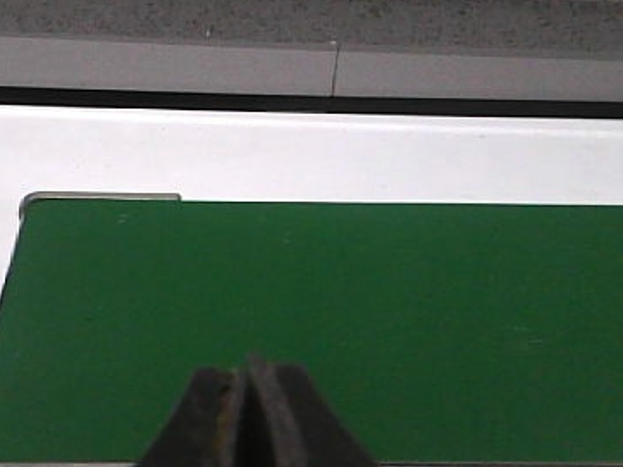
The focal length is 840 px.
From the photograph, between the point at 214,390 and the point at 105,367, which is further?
the point at 105,367

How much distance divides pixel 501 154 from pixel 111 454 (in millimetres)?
367

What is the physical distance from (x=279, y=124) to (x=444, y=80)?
12.2cm

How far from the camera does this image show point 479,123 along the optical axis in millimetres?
611

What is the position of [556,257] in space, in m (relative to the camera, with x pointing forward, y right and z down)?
(0.414, 0.116, 0.011)

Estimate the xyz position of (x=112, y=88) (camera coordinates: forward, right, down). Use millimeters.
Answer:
(589, -141, -103)

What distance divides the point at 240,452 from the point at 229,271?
0.940 feet

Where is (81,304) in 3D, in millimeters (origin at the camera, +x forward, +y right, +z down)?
(363, -100, 31)

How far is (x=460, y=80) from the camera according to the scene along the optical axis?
2.001 feet

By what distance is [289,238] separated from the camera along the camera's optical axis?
15.99 inches

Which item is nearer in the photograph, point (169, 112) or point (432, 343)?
point (432, 343)

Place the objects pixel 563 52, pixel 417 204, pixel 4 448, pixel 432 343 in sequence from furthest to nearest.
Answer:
pixel 563 52, pixel 417 204, pixel 432 343, pixel 4 448

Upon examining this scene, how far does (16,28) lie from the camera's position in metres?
0.547

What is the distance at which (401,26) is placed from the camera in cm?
56.7

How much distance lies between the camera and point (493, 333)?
0.374 meters

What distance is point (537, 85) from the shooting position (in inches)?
24.37

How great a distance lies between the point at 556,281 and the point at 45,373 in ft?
0.762

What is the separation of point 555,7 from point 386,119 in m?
0.130

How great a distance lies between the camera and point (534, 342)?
37.3 centimetres

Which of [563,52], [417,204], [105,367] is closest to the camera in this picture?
[105,367]

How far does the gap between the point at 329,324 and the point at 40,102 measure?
32.8 centimetres

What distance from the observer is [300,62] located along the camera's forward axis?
22.99 inches

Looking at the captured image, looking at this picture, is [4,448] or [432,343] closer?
[4,448]
